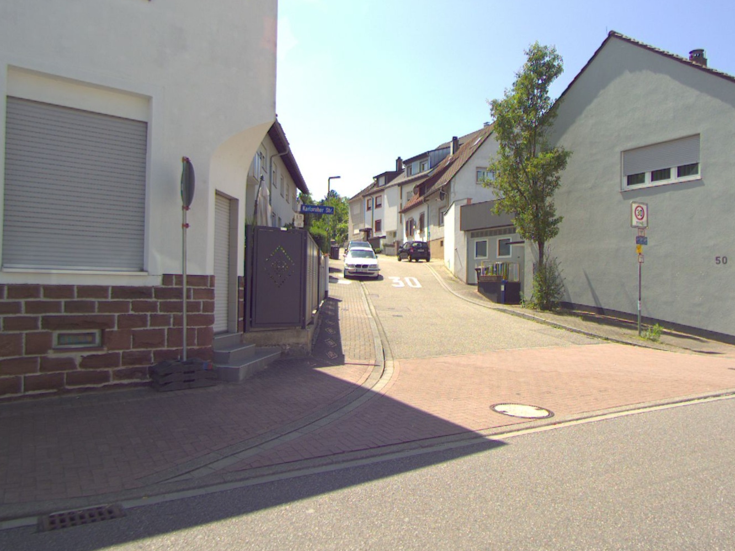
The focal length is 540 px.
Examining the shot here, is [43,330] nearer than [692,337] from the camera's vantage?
Yes

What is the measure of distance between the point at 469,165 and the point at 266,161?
659 inches

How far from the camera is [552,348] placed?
38.1 ft

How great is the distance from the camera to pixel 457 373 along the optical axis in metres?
8.82

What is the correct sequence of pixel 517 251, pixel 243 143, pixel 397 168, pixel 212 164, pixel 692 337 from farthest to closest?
pixel 397 168 → pixel 517 251 → pixel 692 337 → pixel 243 143 → pixel 212 164

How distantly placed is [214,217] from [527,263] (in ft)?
49.8

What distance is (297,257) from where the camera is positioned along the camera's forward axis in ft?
33.0

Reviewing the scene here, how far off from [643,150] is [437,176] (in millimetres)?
26077

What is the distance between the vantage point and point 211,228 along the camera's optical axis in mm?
8511

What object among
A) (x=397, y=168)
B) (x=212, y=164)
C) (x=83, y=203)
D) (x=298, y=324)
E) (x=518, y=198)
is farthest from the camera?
(x=397, y=168)

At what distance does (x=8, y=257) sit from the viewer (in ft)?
21.3

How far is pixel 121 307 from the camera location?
23.2 ft

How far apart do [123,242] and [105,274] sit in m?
0.58

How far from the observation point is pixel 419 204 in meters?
46.2

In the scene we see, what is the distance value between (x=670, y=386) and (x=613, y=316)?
921cm

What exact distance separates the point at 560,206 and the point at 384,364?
42.5ft

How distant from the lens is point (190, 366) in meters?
7.21

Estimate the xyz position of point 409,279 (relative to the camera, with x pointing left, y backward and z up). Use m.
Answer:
(-1.89, -24.76, -0.20)

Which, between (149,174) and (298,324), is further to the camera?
(298,324)

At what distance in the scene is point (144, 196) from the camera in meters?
7.29

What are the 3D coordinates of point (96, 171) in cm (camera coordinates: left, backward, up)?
(361, -711, 134)

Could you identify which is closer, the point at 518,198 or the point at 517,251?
the point at 518,198

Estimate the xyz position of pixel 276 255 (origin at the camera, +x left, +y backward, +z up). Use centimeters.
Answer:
(172, -1021, 37)
